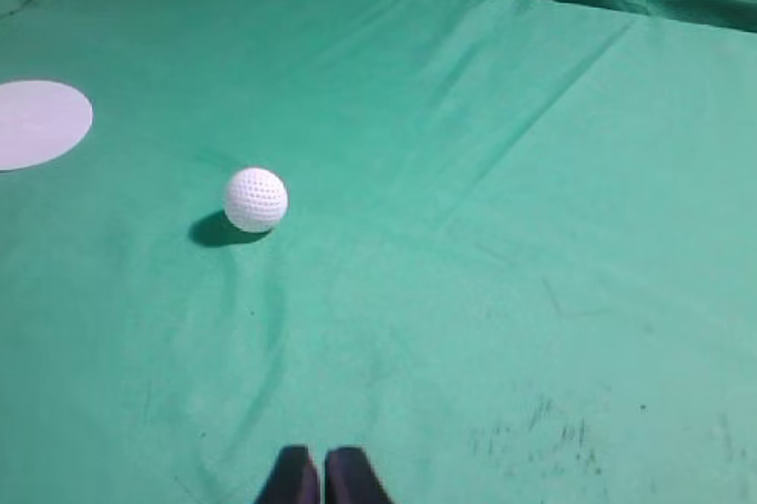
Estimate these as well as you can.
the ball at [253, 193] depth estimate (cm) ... 45.4
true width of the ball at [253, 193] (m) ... 0.038
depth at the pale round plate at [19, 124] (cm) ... 63.1
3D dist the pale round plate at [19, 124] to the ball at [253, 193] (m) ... 0.286
